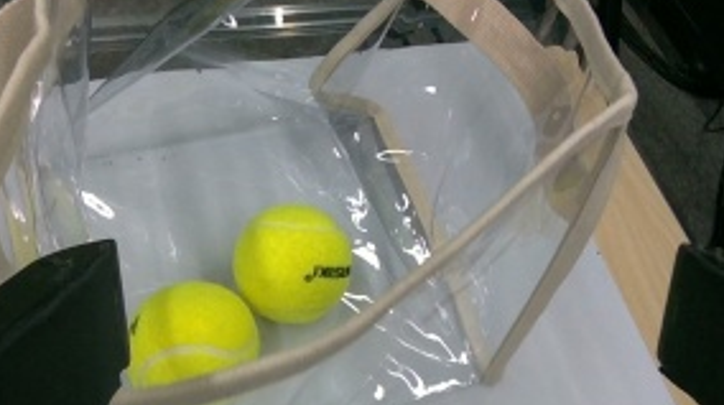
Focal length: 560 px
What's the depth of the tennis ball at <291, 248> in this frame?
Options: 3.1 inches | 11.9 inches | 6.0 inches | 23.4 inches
11.9 inches

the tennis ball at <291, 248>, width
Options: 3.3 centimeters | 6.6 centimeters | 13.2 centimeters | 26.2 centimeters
6.6 centimeters

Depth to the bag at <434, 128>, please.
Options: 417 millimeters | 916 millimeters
417 millimeters

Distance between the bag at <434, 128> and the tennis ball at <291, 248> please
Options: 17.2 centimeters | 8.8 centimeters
17.2 centimeters

